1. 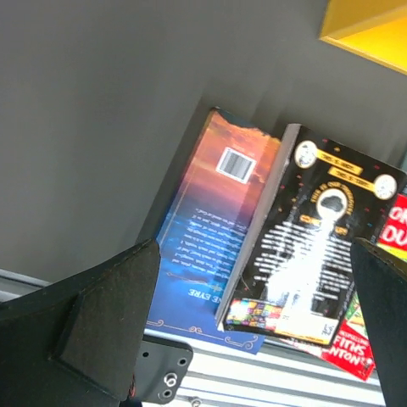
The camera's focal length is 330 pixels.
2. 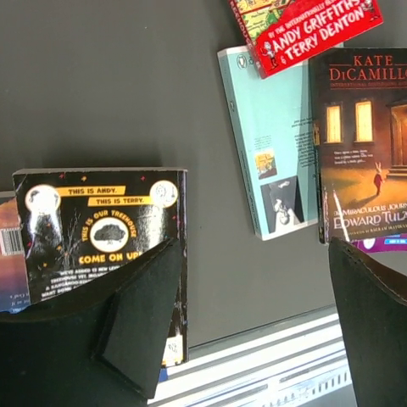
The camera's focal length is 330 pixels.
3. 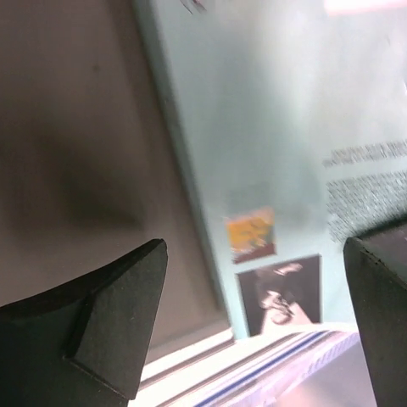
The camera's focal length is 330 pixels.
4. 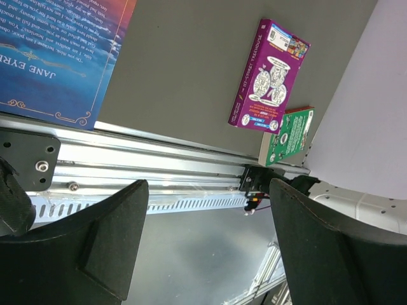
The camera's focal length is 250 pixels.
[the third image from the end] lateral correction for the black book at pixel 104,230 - Left by 12.4 cm.
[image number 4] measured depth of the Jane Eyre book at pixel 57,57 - 24.1 cm.
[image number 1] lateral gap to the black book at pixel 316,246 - Right by 5.9 cm.
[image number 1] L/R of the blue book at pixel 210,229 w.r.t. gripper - Left.
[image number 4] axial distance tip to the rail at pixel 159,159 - 17.5 cm.
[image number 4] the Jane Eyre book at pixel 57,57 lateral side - Left.
